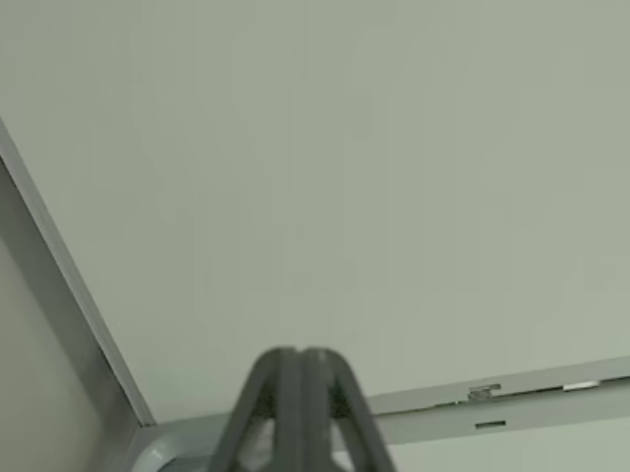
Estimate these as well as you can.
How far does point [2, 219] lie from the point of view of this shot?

0.943 metres

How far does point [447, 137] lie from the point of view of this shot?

0.796 metres

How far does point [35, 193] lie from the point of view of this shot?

0.844 metres

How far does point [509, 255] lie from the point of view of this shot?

0.845 metres

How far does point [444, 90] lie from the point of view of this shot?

0.779 metres

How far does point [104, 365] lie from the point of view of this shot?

1.011 metres

